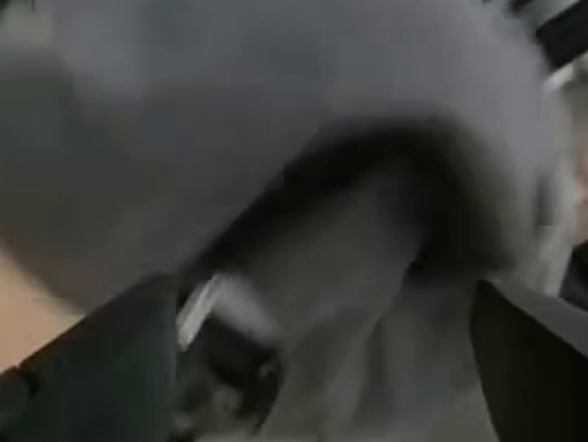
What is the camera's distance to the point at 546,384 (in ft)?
0.284

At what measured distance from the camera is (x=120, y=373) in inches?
3.03

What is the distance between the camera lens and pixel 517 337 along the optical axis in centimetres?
9.3

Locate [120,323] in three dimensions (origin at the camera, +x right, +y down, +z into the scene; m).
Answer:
(-0.021, 0.012, 0.086)

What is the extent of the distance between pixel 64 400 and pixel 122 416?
11 millimetres

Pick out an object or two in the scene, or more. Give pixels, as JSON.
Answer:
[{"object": "grey hats", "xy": [248, 95]}]

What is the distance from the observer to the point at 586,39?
2.107ft

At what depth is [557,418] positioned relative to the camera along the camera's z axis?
0.085 meters

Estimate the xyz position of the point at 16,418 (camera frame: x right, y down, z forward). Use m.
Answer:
(-0.024, 0.017, 0.063)

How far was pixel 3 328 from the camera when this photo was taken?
64.4 centimetres

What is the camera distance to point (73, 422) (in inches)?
2.53

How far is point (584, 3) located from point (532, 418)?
0.627 m

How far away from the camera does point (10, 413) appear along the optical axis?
6.4 centimetres
